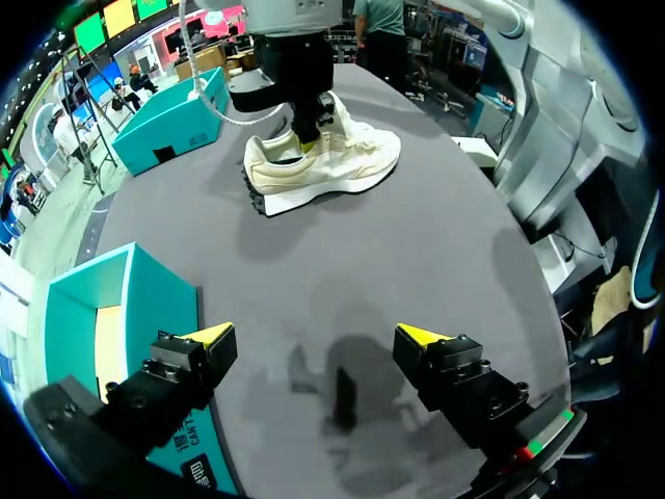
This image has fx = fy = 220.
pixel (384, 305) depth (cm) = 27.4
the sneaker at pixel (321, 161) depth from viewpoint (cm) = 29.6
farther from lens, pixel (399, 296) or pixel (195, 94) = pixel (195, 94)
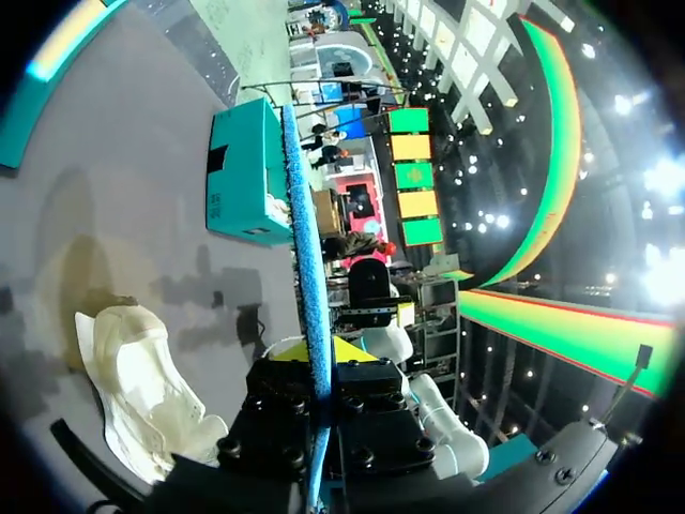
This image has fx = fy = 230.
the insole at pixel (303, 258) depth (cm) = 7.2
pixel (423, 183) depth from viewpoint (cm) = 681.2
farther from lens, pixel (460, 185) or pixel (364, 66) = pixel (460, 185)
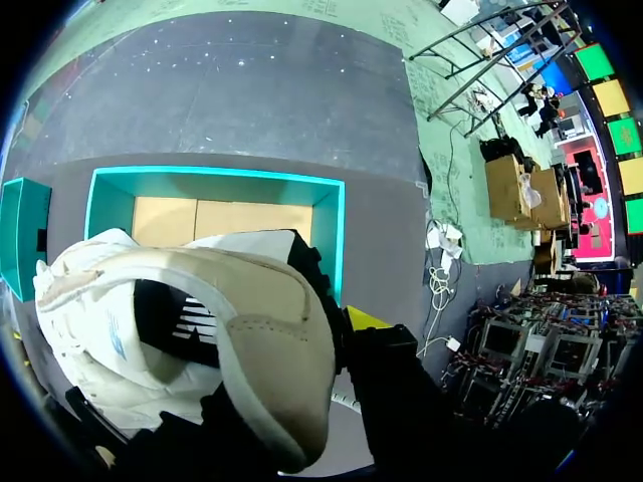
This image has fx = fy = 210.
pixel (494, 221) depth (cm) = 178.0
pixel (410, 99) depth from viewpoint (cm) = 152.2
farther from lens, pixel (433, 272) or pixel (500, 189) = pixel (500, 189)
